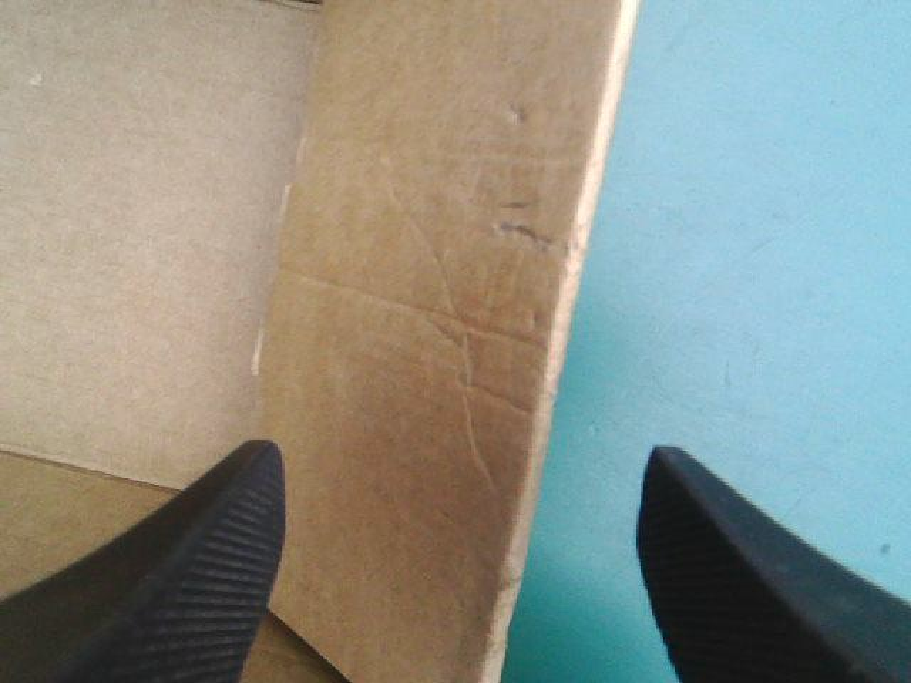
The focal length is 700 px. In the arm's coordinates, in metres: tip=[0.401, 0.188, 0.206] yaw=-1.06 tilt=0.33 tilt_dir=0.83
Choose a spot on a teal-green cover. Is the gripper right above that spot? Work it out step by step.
Teal-green cover: pixel (769, 215)
Spot straight below the gripper: (493, 389)
Error right in the picture ~ 0.086 m
Error up in the picture ~ 0.059 m
Picture right, in the arm's axes = (cos(yaw), sin(yaw)) = (cos(-1.06), sin(-1.06)) = (0.489, -0.872)
Picture up, in the arm's axes = (-sin(yaw), cos(yaw)) = (0.872, 0.489)
Move = error right * picture right + error up * picture up = 0.086 * (0.489, -0.872) + 0.059 * (0.872, 0.489) = (0.094, -0.046) m
Target = tip + move = (0.401, 0.188) + (0.094, -0.046) = (0.495, 0.142) m
Distance to move = sqrt(0.094**2 + (-0.046)**2) = 0.105 m
Lined up (within 0.02 m)? 0.105 >= 0.02, so no
